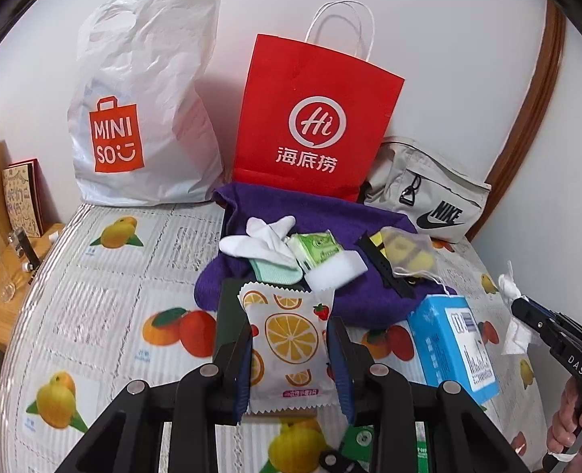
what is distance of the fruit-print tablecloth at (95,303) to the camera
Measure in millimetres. 207 millimetres
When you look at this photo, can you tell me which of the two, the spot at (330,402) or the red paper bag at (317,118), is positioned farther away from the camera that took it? the red paper bag at (317,118)
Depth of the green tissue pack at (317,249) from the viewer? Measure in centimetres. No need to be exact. 30 centimetres
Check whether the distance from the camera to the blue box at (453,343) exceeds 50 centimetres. no
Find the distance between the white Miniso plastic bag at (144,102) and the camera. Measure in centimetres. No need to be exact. 21 centimetres
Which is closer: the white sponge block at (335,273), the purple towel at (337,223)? the white sponge block
